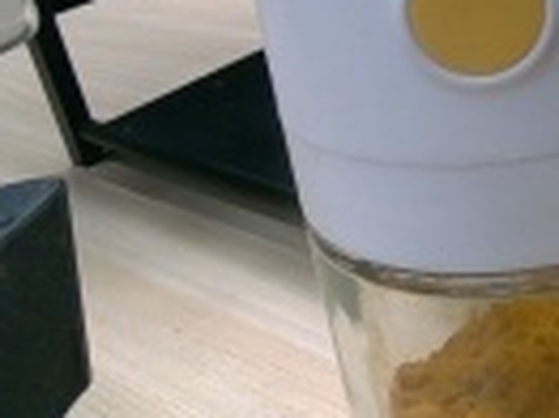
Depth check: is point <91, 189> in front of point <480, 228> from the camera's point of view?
No
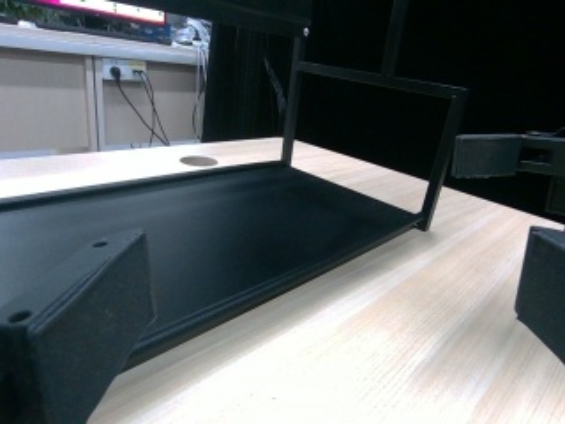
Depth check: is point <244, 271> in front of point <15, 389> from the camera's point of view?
No
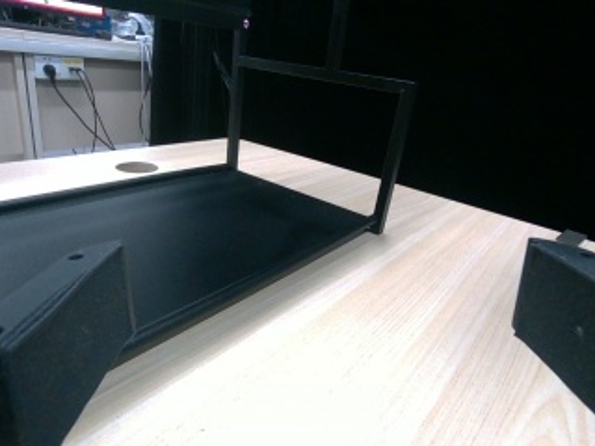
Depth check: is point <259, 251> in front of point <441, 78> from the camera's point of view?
Yes
